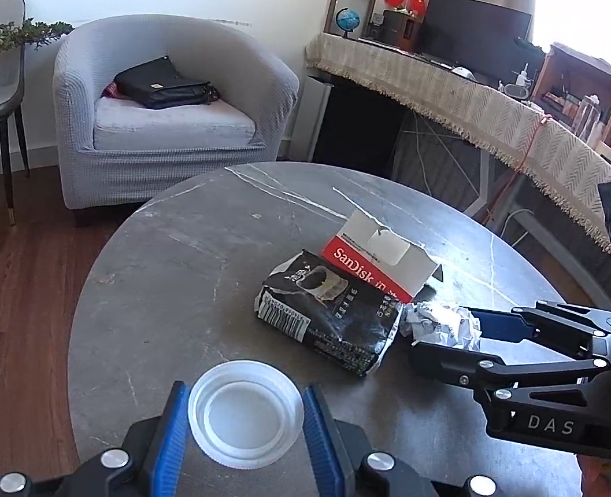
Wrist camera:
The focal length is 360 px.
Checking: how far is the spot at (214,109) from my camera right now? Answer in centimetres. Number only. 107.0
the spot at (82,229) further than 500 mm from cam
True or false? true
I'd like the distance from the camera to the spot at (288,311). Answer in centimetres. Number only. 18.3
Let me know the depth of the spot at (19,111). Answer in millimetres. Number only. 989
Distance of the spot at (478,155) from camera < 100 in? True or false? true
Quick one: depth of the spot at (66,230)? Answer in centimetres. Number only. 96.8
